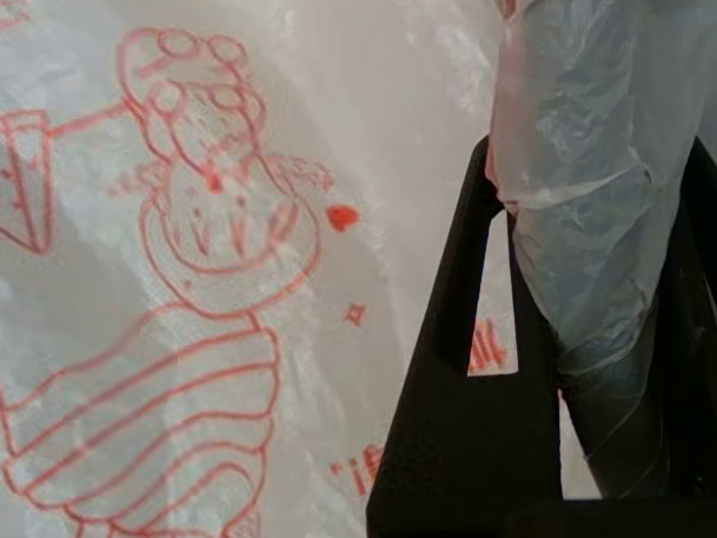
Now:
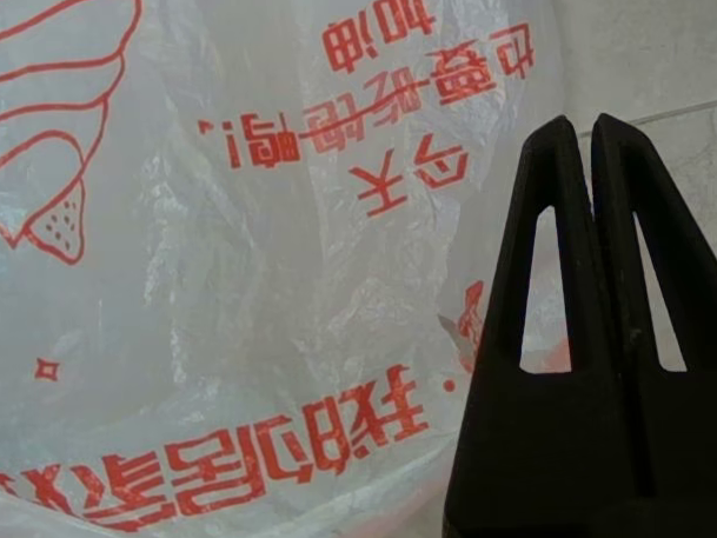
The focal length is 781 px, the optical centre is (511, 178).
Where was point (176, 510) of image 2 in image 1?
out of view
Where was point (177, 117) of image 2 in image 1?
[314, 466]
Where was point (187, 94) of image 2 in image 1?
[319, 445]
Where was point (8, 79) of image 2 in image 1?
[198, 419]
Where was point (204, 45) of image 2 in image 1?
[327, 400]
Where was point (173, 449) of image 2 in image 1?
out of view
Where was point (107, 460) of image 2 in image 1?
out of view
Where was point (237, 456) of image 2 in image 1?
out of view
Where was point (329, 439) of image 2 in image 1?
out of view
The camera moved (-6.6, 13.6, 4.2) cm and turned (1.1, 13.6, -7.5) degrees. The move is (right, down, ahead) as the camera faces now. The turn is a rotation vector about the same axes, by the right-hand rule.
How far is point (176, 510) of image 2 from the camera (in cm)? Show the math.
Match in image 1: out of view, so can't triangulate
Depth by eye ≈ 26.8 cm
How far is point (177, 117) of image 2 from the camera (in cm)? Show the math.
Match in image 1: (314, 466)
Lens distortion: small
Without the rotation = (314, 466) rotated by (-1.1, -13.6, 7.5) degrees = (55, 469)
Disparity in y = 469 - 117 = 352 px
Pixels from centre = 469 - 178 = 291 px
Depth = (focal length · move down - pixels from centre · move ahead) / disparity = (781 · 13.6 - 291 · 4.2) / 352 = (10621.6 - 1222.2) / 352 = 9399.4 / 352 = 26.7 cm
